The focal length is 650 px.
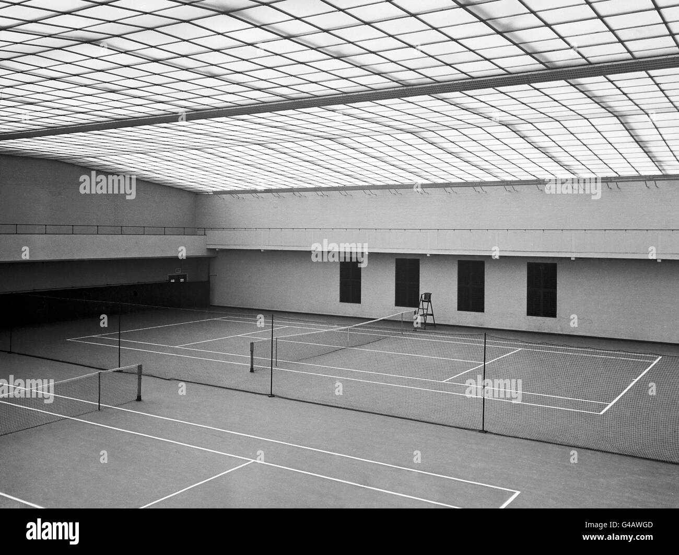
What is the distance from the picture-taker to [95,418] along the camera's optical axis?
18359 millimetres

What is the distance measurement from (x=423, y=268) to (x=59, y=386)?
948 inches

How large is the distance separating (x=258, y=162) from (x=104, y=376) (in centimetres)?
1893

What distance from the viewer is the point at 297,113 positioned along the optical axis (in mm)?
28312

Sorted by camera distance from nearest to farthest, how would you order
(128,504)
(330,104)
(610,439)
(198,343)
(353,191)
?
(128,504) → (610,439) → (330,104) → (198,343) → (353,191)

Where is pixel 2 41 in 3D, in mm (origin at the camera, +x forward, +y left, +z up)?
(20000, 10371, 7257)

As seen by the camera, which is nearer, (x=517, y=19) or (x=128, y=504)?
(x=128, y=504)

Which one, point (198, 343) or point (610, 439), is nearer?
point (610, 439)

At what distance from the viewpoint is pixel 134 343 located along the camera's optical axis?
3200 centimetres

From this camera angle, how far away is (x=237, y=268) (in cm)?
4928

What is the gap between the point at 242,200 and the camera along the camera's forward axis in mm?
48812

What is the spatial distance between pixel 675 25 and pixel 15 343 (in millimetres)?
30419

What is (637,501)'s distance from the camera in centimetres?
1276

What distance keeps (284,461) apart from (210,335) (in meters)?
21.2

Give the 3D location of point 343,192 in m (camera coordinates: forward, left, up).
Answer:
(43.91, -0.30, 5.72)

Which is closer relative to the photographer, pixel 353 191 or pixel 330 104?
pixel 330 104

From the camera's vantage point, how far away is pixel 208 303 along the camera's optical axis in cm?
5097

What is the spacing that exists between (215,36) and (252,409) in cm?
1136

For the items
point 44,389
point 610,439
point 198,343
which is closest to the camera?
point 610,439

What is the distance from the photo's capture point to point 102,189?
4469 centimetres

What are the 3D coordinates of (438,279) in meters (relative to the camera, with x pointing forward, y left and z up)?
(40.28, -6.17, -0.13)

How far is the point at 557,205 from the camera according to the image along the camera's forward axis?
35906 mm

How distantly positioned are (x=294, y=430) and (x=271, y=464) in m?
2.77
